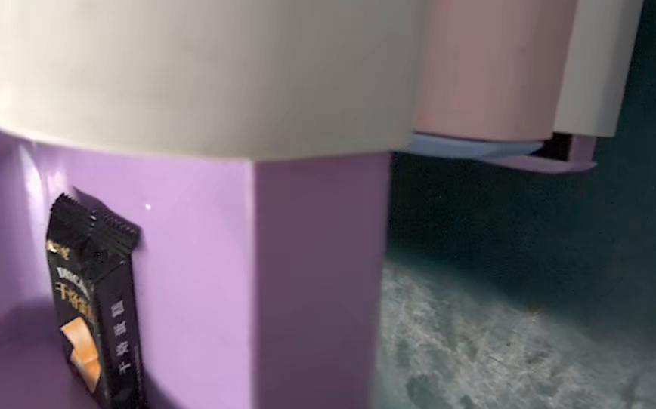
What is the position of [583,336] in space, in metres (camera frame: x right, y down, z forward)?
(0.096, 0.048, 0.240)

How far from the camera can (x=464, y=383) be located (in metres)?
0.266

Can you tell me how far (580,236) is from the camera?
0.239m

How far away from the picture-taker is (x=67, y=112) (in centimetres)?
4.8

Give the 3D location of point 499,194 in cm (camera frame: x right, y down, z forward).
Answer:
(7.1, -0.5, 25.3)

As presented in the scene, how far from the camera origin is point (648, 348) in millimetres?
229

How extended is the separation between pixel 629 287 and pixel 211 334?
0.160m

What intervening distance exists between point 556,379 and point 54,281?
8.56 inches

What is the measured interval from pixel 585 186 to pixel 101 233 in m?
0.195

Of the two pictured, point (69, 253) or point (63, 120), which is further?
point (69, 253)

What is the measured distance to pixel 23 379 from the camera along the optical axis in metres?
0.224

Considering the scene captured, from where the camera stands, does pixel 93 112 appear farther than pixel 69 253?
No

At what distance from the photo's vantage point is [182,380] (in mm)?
192

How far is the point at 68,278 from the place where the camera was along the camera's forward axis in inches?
7.84

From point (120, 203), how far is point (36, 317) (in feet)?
0.357

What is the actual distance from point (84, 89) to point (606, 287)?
23.0 cm

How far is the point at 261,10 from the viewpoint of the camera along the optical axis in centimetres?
5.1

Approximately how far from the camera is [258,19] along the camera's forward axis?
0.167ft

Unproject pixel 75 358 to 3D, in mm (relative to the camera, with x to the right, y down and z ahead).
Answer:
(-116, 67, 218)

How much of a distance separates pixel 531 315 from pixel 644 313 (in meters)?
0.037
